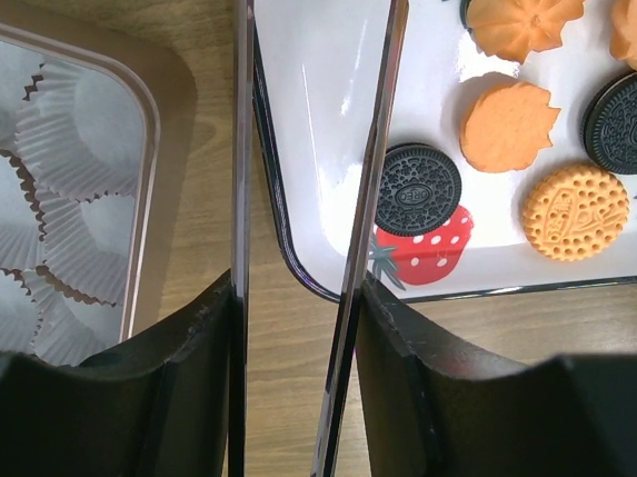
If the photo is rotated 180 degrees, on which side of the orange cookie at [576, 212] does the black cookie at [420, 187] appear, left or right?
right

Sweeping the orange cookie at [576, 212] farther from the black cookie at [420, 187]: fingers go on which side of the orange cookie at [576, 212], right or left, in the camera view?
left

